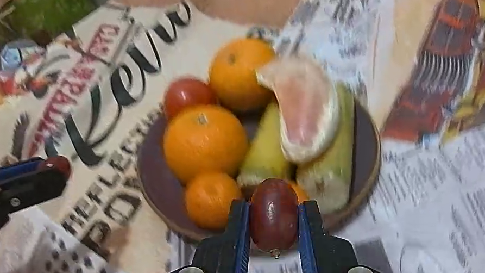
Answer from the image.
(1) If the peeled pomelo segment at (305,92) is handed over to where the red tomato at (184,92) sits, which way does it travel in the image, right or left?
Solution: Left
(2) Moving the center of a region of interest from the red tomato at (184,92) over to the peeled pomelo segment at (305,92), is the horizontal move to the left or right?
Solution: Right
